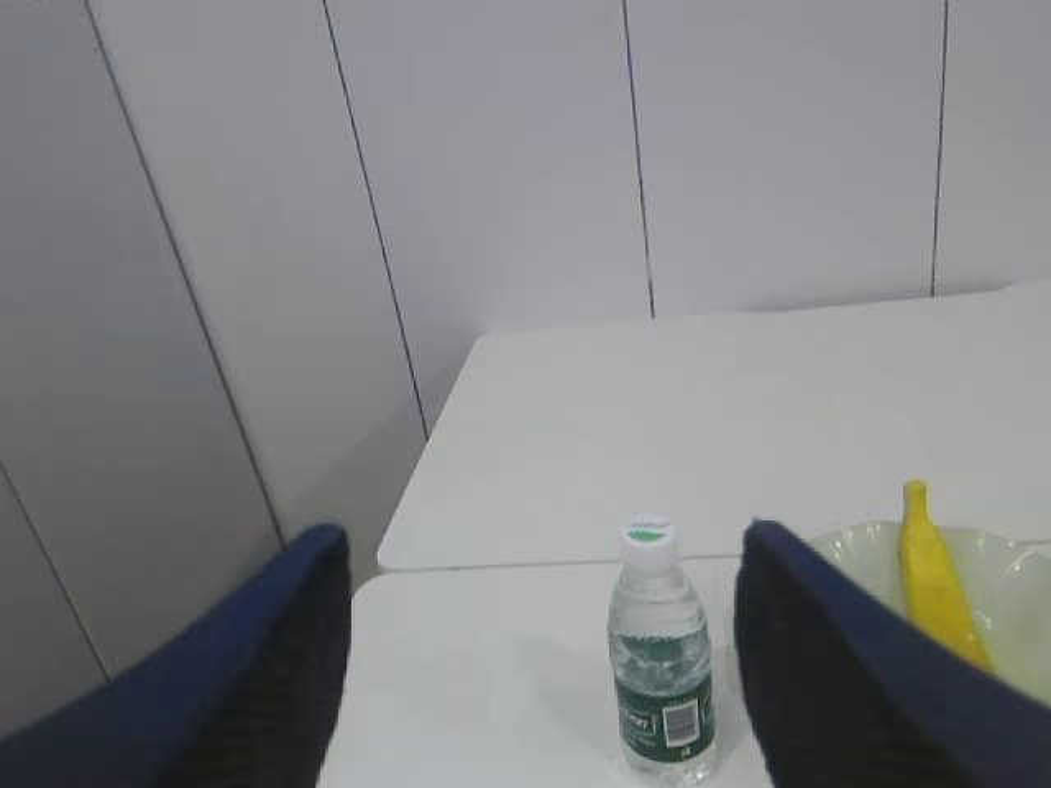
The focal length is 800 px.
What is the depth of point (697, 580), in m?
0.674
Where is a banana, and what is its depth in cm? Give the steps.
Pixel: (940, 567)
Edge pixels: (906, 592), (958, 573)
Size in the image = sqrt((958 - 906)^2 + (592 - 573)^2) = 55 px
True size ≈ 4.0 cm
Depth = focal length * true size / size in the image = 800 * 4.0 / 55 = 58.2 cm
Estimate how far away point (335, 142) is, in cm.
117.0
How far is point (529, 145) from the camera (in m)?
1.136
